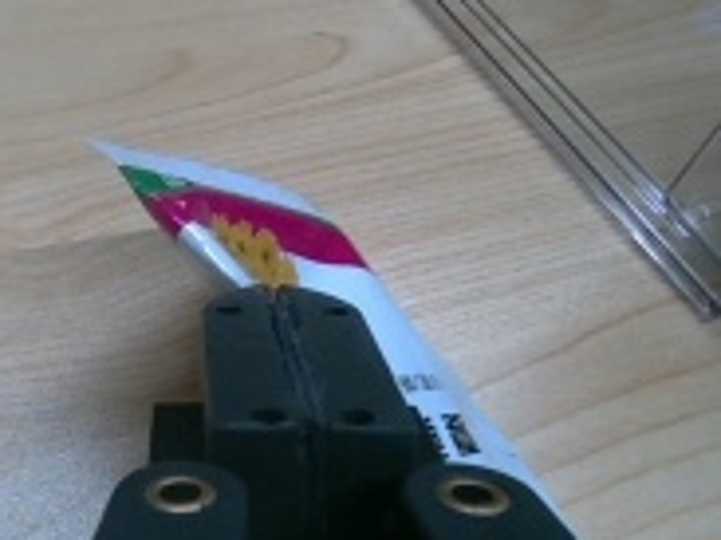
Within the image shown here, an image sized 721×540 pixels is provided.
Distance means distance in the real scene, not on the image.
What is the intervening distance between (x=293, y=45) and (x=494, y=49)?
52 mm

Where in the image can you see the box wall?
(715, 92)

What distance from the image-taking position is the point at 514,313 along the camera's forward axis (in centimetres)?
17.6

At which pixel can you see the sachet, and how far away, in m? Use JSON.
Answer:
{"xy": [242, 234], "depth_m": 0.135}

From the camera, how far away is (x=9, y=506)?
120 mm

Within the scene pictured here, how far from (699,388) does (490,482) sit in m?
0.112

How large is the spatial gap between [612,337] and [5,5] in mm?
155

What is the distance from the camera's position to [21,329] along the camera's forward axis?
141 mm

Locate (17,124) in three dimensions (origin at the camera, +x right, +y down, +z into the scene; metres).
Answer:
(-0.072, -0.031, 0.172)

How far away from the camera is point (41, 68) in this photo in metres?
0.186

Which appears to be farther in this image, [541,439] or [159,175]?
[541,439]

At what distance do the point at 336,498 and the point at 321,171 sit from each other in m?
0.114

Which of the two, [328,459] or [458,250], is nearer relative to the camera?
[328,459]

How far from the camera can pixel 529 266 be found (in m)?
0.186

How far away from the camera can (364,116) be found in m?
0.205

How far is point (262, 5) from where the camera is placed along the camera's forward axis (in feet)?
0.733

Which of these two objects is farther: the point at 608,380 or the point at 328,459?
the point at 608,380

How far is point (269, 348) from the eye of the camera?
9.7 cm

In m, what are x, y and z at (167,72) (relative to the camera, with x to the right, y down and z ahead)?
(-0.045, -0.046, 0.196)
